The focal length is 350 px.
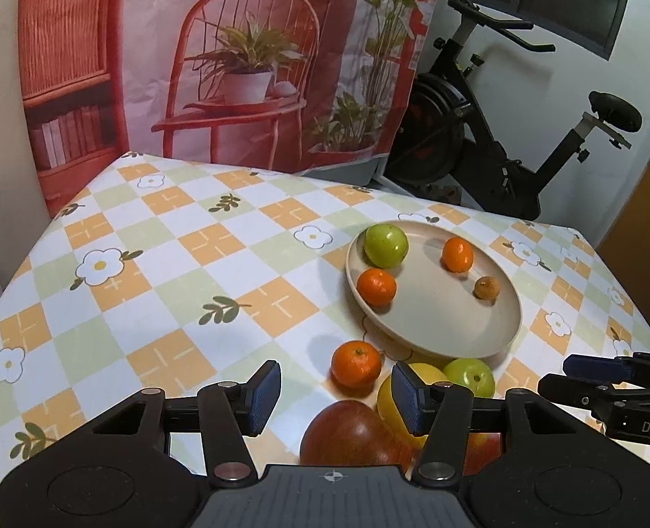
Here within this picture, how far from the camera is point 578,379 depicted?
0.566ft

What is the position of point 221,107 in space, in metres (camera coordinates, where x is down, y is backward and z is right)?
(-0.390, -0.773, -0.256)

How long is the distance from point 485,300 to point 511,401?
0.307 metres

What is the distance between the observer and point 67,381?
209 millimetres

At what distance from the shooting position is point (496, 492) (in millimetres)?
47

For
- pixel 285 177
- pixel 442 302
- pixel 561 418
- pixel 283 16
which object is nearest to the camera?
pixel 561 418

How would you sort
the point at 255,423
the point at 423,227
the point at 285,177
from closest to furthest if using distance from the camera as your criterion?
1. the point at 255,423
2. the point at 423,227
3. the point at 285,177

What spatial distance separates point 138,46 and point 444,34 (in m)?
1.167

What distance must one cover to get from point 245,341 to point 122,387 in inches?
4.33

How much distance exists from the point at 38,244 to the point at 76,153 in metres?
0.367

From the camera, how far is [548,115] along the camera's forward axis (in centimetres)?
115.3

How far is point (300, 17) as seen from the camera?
0.735 metres

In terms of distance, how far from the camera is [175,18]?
538 mm

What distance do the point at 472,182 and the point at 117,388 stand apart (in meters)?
1.391

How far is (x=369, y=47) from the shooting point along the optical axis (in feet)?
3.129

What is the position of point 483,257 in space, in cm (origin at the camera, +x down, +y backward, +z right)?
(-1.1, -39.3, 19.2)

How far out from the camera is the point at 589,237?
121.5 cm

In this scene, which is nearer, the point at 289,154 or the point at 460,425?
the point at 460,425

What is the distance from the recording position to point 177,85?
25.75 inches

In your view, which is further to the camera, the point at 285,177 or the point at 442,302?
the point at 285,177

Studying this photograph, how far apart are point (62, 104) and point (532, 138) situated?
5.296 feet

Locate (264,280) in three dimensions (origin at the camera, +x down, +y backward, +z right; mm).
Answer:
(16, -334, -59)

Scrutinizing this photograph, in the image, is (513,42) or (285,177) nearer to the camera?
(285,177)
